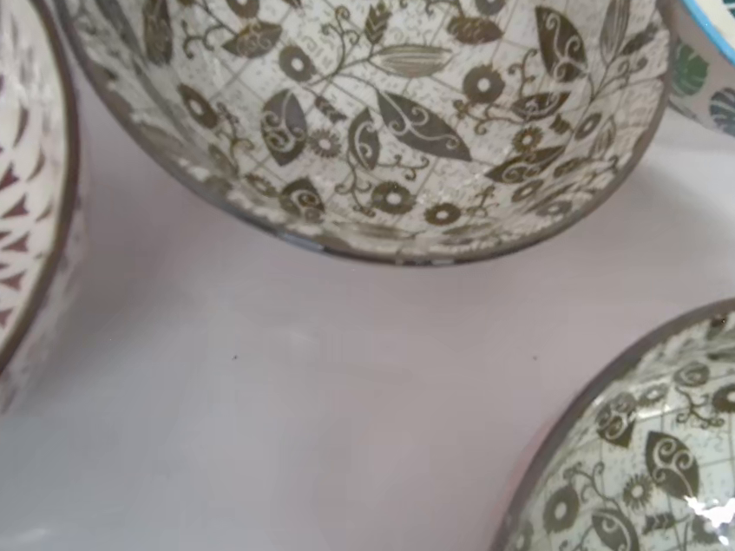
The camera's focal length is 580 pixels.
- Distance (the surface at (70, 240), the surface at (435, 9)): 11.1 centimeters
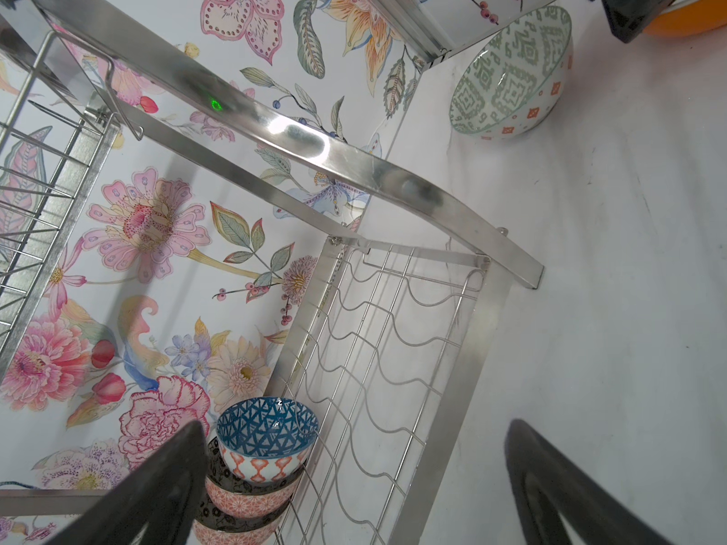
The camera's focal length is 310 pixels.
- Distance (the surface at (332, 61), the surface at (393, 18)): 12.9 centimeters
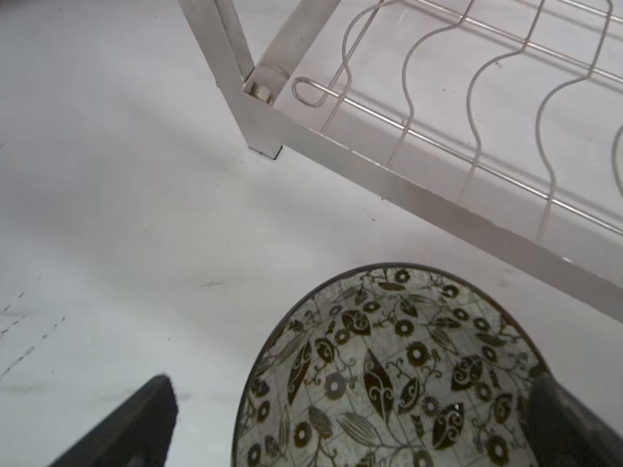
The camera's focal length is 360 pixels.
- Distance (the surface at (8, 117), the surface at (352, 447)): 28.2 centimeters
